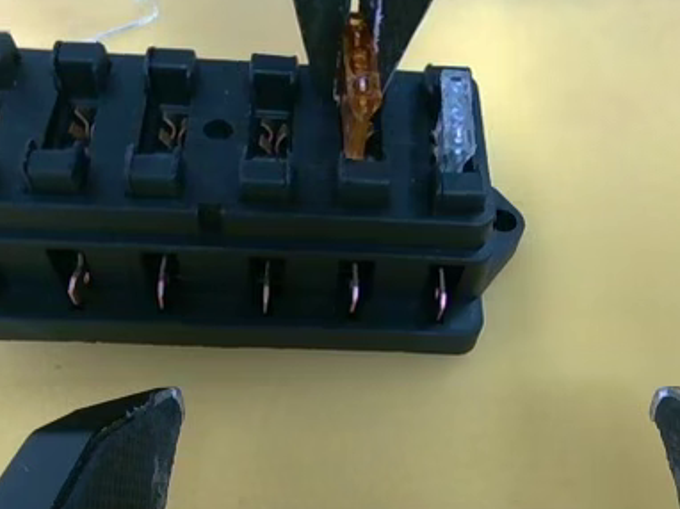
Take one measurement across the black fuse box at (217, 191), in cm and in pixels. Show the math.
Physical size ≈ 4.7 cm
Opposite edges: (209, 343), (225, 61)
Apparent size = √((225 − 209)² + (343 − 61)²) = 282 px
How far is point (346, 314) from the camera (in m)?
0.115
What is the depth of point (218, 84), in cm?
11.4
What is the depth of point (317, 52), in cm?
10.3
